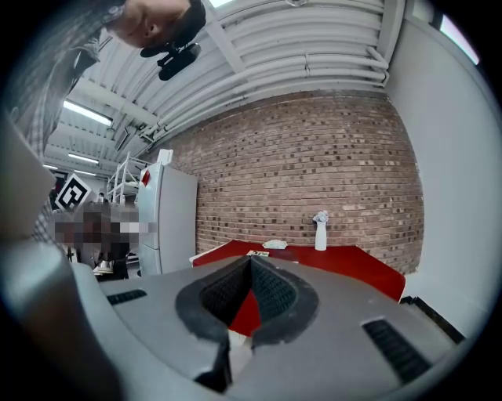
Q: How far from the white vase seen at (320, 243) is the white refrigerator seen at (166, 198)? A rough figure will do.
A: about 146 centimetres
